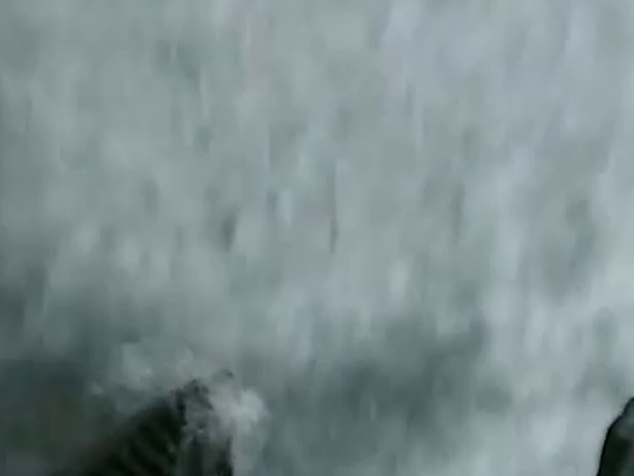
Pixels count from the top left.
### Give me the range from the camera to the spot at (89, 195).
15.1 cm

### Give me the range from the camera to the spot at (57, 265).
14.7 cm

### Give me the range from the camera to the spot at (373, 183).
15.5 cm

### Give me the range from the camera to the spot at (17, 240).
14.8 cm

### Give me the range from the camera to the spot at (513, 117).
16.1 cm

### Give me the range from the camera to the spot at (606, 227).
15.5 cm

